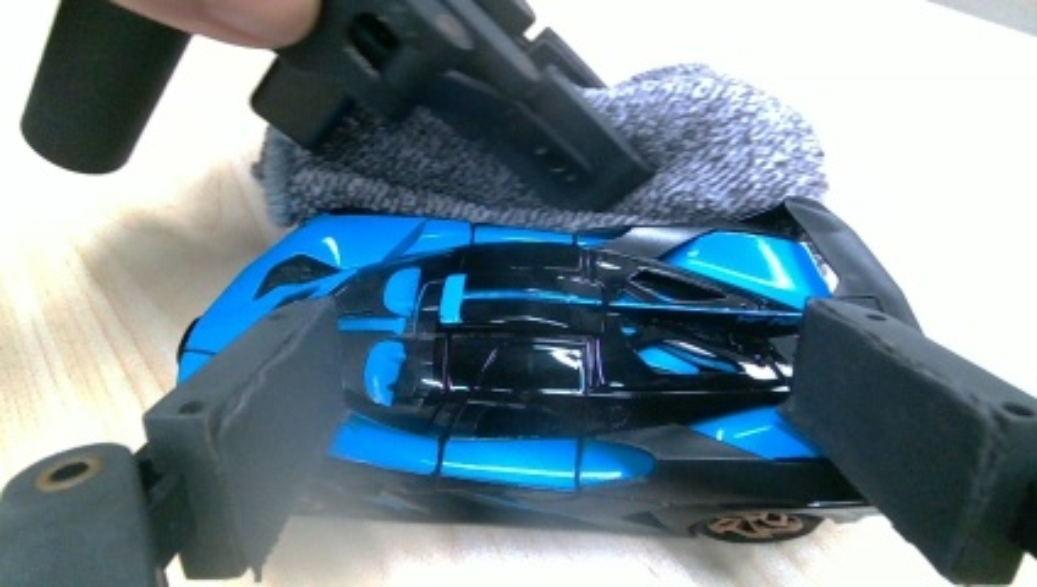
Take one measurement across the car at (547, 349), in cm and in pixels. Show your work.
Physical span ≈ 6.0 cm
Edges: (544, 231), (553, 520)
Span in the image = sqrt((553 - 544)^2 + (520 - 231)^2) = 289 px
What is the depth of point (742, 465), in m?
0.09
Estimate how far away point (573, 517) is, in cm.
9.9
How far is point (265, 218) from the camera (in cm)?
16.4
